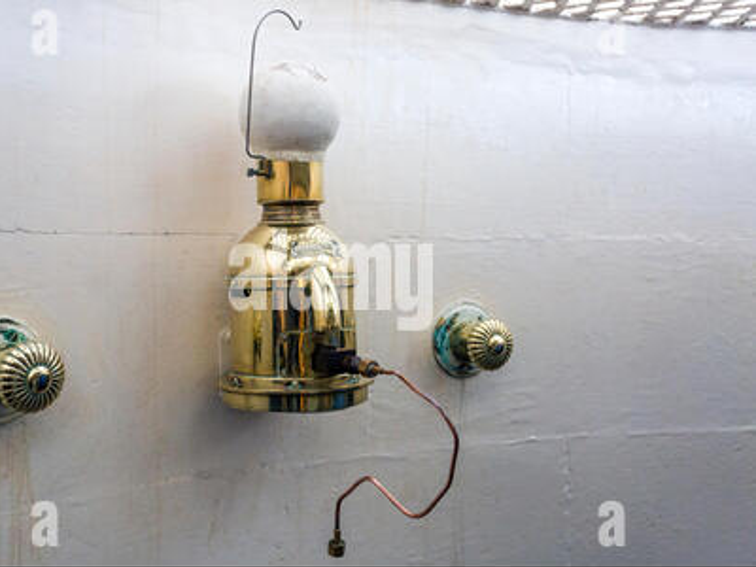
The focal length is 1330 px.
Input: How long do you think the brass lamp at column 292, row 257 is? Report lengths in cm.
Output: Approximately 31.8 cm.
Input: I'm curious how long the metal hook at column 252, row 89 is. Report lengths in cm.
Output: It measures roughly 13.6 cm.
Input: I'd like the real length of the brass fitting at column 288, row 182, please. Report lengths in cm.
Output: Maybe 5.1 cm.
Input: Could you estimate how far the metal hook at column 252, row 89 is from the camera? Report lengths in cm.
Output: Somewhere near 107.7 cm.
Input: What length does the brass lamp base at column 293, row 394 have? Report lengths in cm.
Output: My estimate is 11.7 cm.
